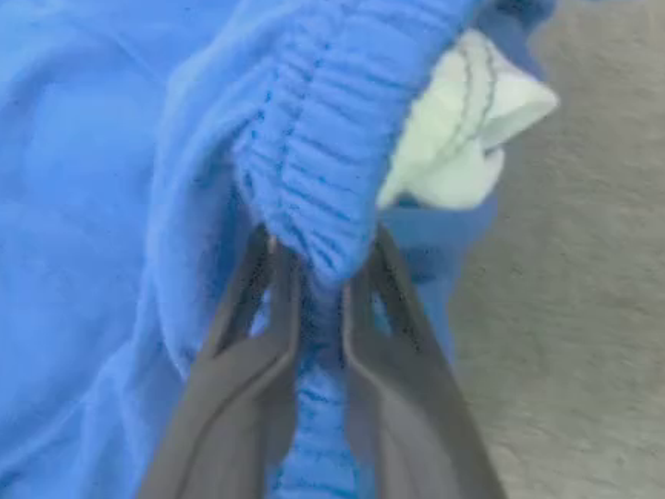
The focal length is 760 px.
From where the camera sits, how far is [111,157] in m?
0.20

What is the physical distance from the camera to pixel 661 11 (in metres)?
0.17

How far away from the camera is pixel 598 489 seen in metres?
0.17

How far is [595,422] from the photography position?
173mm

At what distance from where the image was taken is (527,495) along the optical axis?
0.18 metres

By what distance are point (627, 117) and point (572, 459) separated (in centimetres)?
7.7

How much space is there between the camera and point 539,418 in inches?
6.96

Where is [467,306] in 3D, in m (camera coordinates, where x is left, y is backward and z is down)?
(-0.032, -0.183, 0.013)

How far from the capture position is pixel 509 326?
7.06 inches

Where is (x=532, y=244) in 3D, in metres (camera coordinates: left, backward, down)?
(-0.046, -0.178, -0.001)

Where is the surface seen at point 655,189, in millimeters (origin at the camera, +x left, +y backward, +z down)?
(-72, -170, -13)

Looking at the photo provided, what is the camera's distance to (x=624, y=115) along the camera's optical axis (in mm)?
173

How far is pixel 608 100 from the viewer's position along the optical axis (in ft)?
0.57
